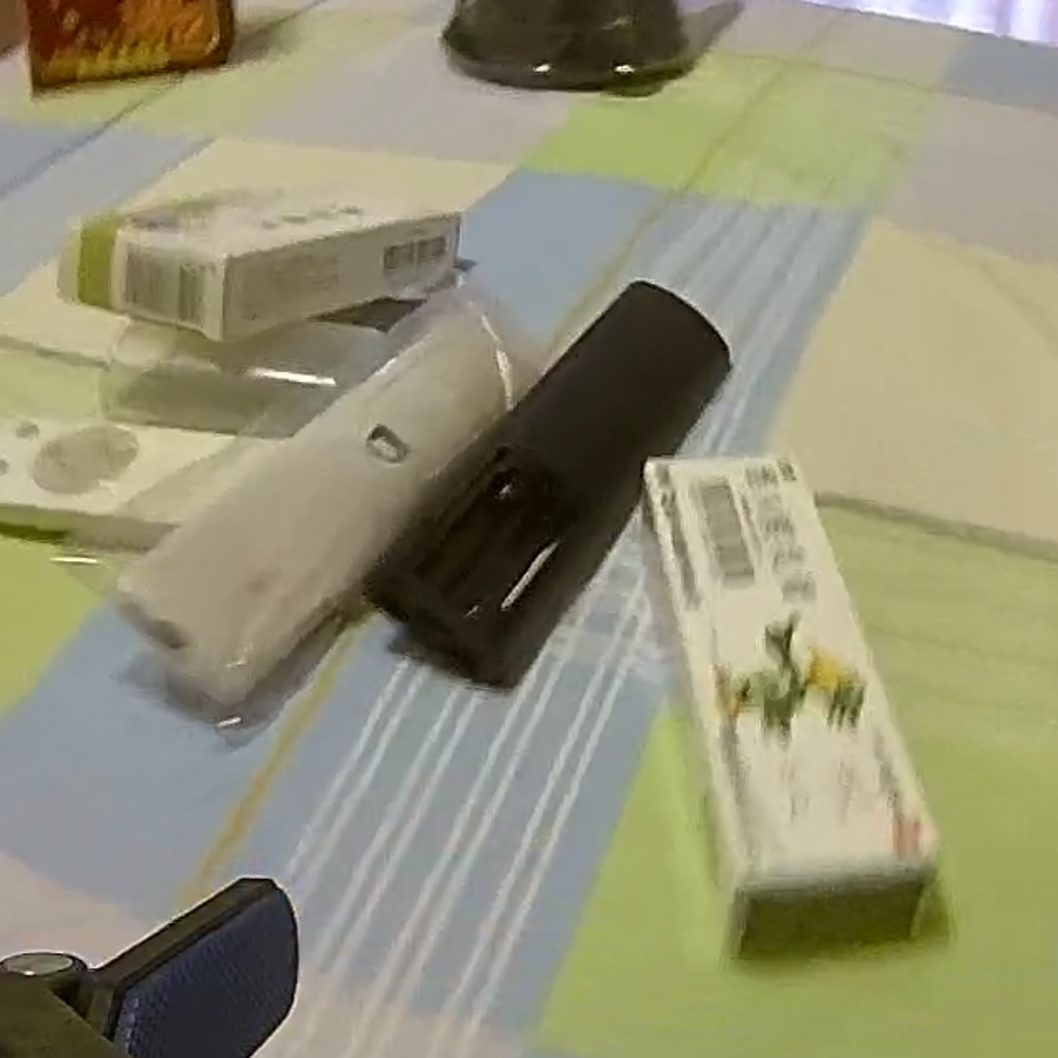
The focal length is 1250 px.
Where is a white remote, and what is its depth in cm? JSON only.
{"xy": [77, 472], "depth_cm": 30.7}
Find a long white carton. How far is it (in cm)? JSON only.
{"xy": [783, 705], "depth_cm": 24.1}
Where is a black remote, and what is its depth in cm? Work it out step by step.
Position in the image: (558, 480)
Edge pixels: (489, 433), (624, 527)
Span in the image = sqrt((624 - 489)^2 + (527 - 433)^2) = 165 px
True span: about 4.1 cm
Distance from the camera = focal length * true span / span in the image = 1250 * 4.1 / 165 = 31.1 cm
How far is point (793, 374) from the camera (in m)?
0.38
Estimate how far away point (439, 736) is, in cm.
26.6
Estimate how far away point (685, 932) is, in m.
0.23
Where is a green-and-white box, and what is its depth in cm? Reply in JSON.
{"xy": [259, 264], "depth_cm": 31.7}
